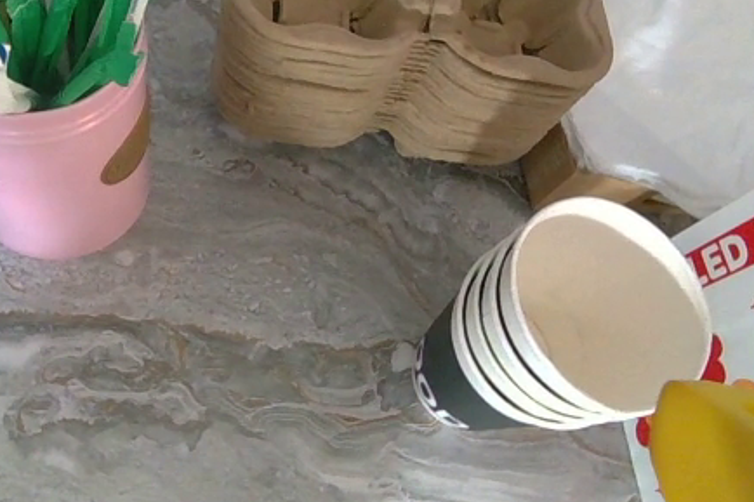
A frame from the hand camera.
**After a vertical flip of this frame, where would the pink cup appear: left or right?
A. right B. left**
B

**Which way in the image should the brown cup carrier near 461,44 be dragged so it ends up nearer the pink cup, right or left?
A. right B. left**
B

